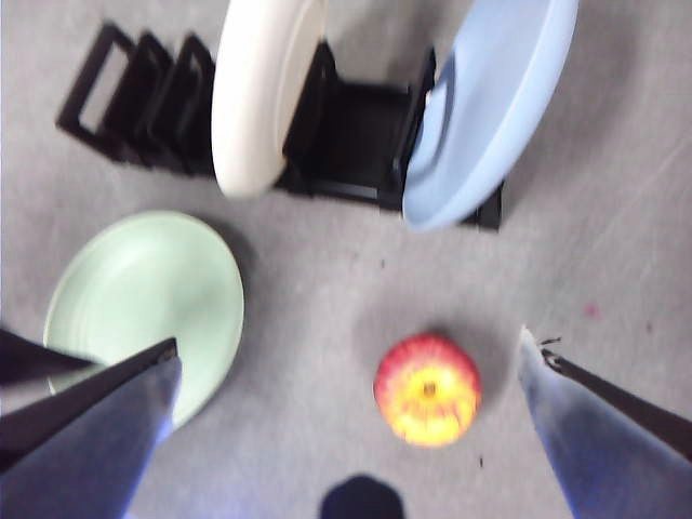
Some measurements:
fingertip-to-apple at x=428, y=389 lateral offset = 5cm to the right.
